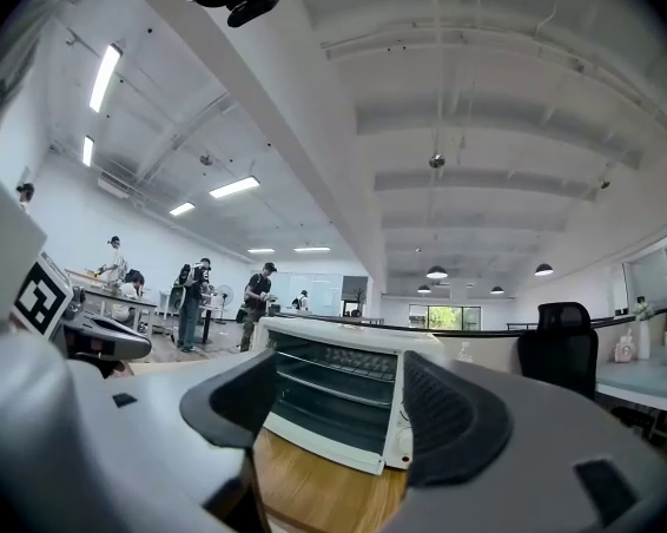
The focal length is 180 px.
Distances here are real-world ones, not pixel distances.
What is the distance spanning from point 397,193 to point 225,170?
346.9 centimetres

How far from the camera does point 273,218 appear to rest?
4793 mm

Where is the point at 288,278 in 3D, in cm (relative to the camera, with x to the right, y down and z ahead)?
(-151.6, 41.1, 586.1)

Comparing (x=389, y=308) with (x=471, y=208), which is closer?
(x=471, y=208)

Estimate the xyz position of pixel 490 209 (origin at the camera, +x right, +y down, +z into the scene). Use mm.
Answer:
(3371, -1246, 2963)

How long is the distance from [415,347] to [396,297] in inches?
210.52

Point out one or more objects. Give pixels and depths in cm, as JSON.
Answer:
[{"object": "oven", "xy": [337, 387], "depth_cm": 32.4}]

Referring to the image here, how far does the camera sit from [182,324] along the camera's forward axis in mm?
2500

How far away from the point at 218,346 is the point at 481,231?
637.4 centimetres

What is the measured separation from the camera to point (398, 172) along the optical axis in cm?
285.1

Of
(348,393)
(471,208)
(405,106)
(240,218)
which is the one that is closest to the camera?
(348,393)

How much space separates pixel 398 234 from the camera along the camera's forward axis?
4448 mm

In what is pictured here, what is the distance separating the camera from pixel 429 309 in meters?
4.727

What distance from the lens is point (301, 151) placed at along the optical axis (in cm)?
116.0

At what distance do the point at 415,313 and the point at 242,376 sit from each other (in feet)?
18.079

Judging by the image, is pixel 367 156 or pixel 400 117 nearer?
pixel 400 117

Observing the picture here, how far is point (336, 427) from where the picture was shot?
306 mm

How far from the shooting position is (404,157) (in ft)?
8.213
